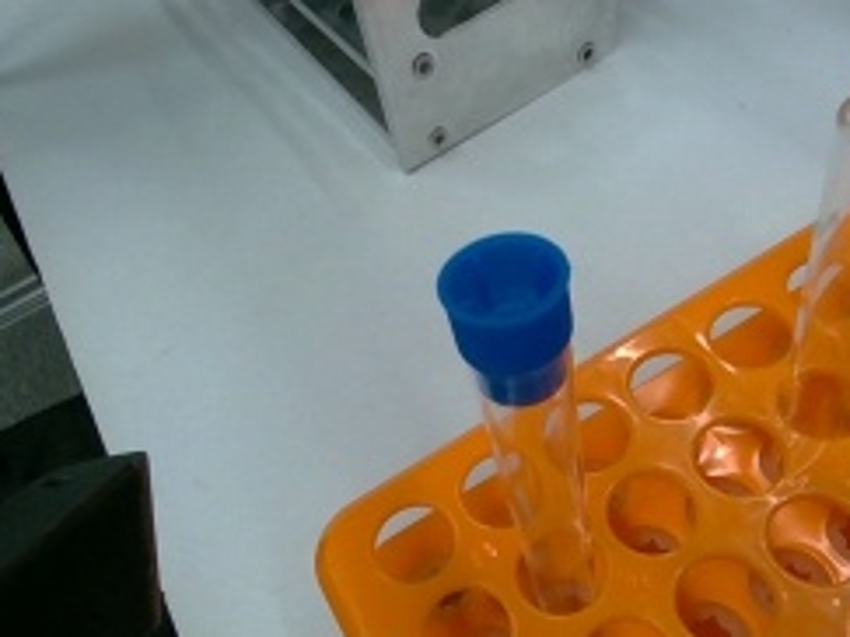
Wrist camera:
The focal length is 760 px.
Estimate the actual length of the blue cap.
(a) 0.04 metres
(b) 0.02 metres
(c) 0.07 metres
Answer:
(b) 0.02 metres
